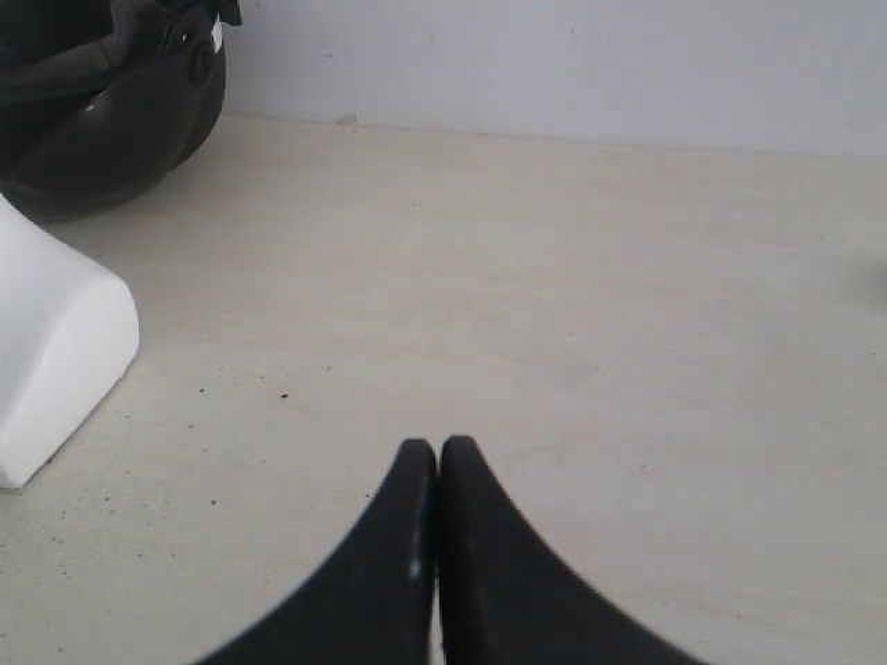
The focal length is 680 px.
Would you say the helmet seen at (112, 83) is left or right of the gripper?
left
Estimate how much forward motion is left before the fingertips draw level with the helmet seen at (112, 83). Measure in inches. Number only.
14
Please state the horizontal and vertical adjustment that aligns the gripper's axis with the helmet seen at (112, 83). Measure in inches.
left: 8; up: 2
